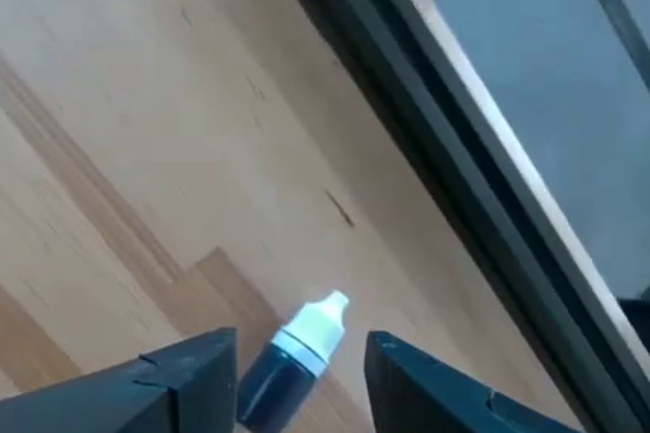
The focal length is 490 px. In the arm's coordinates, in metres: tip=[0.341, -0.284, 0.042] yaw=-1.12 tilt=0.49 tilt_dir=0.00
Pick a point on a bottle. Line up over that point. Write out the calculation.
Bottle: pixel (290, 363)
Where the gripper would land: (270, 339)
Gap right in the image: about 0.006 m
Gap up in the image: about -0.006 m
Image right, in the arm's axes = (cos(yaw), sin(yaw)) = (cos(-1.12), sin(-1.12)) = (0.436, -0.900)
Image up, in the arm's axes = (-sin(yaw), cos(yaw)) = (0.900, 0.436)
Move = gap right * image right + gap up * image up = 0.006 * (0.436, -0.900) + (-0.006) * (0.900, 0.436) = (-0.003, -0.008) m
Target = tip + move = (0.341, -0.284) + (-0.003, -0.008) = (0.338, -0.292) m
Distance to move = sqrt((-0.003)^2 + (-0.008)^2) = 0.009 m
Lined up to begin with (within 0.02 m)? 0.009 < 0.02, so yes
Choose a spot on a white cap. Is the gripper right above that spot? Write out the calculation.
White cap: pixel (315, 325)
Where the gripper would land: (270, 339)
Gap right in the image: about 0.013 m
Gap up in the image: about 0.004 m
Image right, in the arm's axes = (cos(yaw), sin(yaw)) = (cos(-1.12), sin(-1.12)) = (0.436, -0.900)
Image up, in the arm's axes = (-sin(yaw), cos(yaw)) = (0.900, 0.436)
Move = gap right * image right + gap up * image up = 0.013 * (0.436, -0.900) + 0.004 * (0.900, 0.436) = (0.009, -0.010) m
Target = tip + move = (0.341, -0.284) + (0.009, -0.010) = (0.350, -0.294) m
Distance to move = sqrt(0.009^2 + (-0.010)^2) = 0.013 m
Lined up (within 0.02 m)? 0.013 < 0.02, so yes
